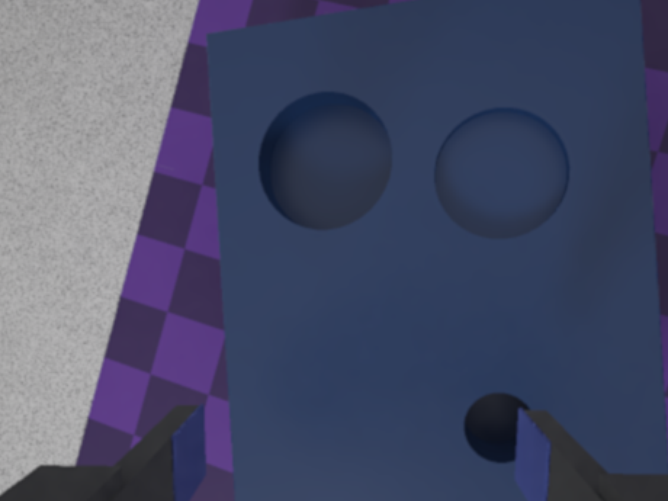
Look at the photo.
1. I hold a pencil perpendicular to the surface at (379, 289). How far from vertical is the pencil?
Approximately 0°.
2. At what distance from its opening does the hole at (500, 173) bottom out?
Approximately 5 millimeters.
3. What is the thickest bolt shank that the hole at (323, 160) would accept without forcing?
Approximately 53 millimeters.
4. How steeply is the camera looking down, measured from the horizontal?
Approximately 76°.
